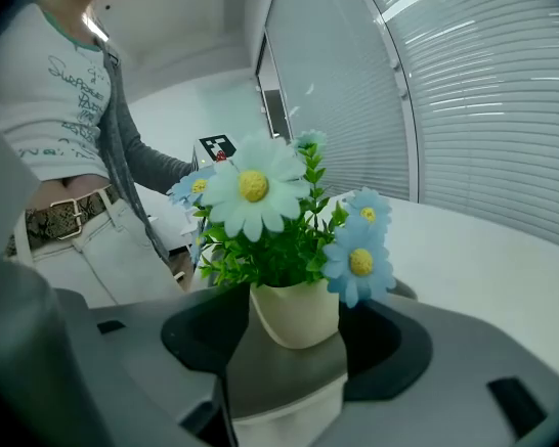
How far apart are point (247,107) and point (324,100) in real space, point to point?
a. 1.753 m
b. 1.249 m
a
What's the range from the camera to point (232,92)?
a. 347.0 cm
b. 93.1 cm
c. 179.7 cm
c
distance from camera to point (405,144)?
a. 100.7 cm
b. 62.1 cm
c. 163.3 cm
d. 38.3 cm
d
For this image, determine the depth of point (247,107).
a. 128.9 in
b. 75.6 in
b
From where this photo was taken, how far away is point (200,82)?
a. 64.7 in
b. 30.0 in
a
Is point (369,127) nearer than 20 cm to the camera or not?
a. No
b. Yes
a
